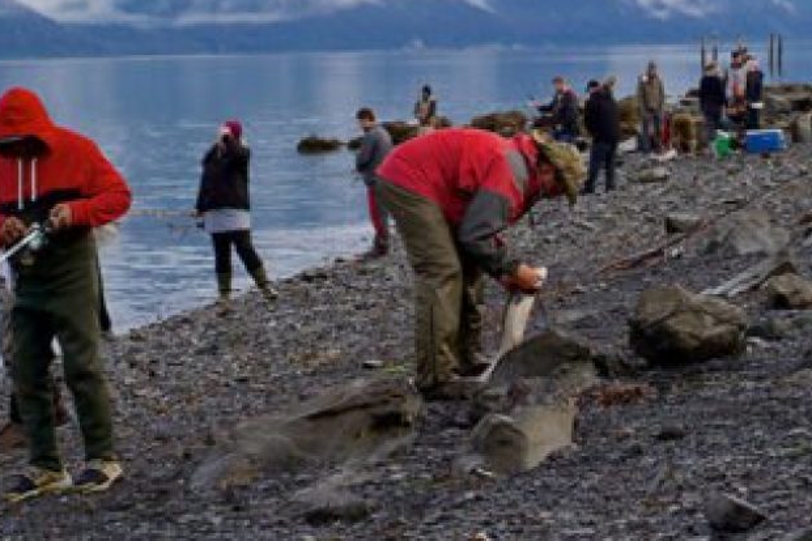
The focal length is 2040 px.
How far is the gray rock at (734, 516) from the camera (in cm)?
803.1
